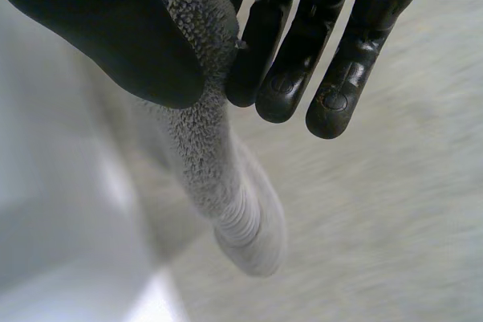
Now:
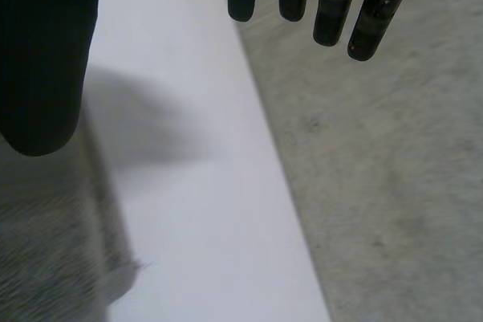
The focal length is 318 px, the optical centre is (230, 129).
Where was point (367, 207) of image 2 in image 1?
[211, 243]
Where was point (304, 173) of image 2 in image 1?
[161, 222]
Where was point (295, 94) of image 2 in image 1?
[148, 156]
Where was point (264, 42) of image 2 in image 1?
[119, 113]
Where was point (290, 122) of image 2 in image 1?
[146, 180]
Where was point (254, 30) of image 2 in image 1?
[111, 104]
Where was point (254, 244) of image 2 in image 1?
[107, 296]
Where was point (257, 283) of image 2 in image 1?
out of view
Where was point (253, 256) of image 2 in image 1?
[105, 307]
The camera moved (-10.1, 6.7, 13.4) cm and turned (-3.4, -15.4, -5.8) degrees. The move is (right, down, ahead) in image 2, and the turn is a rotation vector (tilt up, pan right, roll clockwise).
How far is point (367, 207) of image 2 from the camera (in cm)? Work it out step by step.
In image 1: (211, 243)
Lens distortion: small
Corrected for the turn = (211, 243) rotated by (3.4, 15.4, 5.8) degrees = (286, 225)
Shift in x = 286 - 367 = -81 px
Pixels from centre = 286 - 230 = 56 px
Depth = (focal length × move right - pixels from centre × move ahead) / shift = (318 × (-10.1) - 56 × 13.4) / (-81) = (-3211.8 - 750.4) / (-81) = -3962.2 / (-81) = 48.9 cm
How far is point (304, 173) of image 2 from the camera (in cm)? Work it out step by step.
In image 1: (161, 222)
Lens distortion: small
Corrected for the turn = (161, 222) rotated by (3.4, 15.4, 5.8) degrees = (240, 197)
Shift in x = 240 - 304 = -64 px
Pixels from centre = 240 - 230 = 10 px
Depth = (focal length × move right - pixels from centre × move ahead) / shift = (318 × (-10.1) - 10 × 13.4) / (-64) = (-3211.8 - 134) / (-64) = -3345.8 / (-64) = 52.3 cm
